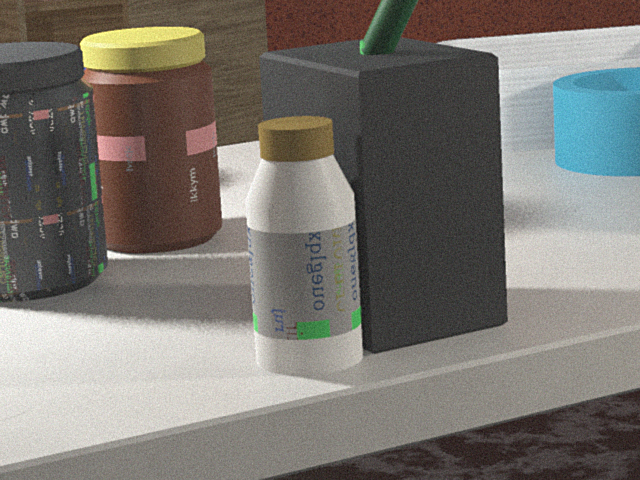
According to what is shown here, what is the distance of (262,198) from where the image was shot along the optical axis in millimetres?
763

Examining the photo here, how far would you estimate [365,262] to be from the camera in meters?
0.785

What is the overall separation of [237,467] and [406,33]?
3493 millimetres

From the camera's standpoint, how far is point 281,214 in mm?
758

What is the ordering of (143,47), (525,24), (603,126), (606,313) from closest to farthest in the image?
(606,313)
(143,47)
(603,126)
(525,24)

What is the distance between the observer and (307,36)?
411.4 centimetres

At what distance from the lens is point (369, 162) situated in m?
0.775

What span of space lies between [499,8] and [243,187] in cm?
316.1

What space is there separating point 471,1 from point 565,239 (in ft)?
10.785

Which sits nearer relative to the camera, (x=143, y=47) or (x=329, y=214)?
(x=329, y=214)

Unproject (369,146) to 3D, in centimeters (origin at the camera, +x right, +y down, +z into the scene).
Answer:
(2.0, -3.8, 77.4)

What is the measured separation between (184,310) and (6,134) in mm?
117

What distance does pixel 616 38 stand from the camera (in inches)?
52.65

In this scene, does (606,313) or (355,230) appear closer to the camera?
(355,230)

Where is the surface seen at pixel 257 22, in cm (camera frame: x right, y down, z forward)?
(-10.1, -35.2, 308.5)

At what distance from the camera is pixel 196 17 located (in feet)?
9.808

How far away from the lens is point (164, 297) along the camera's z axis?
0.903 metres
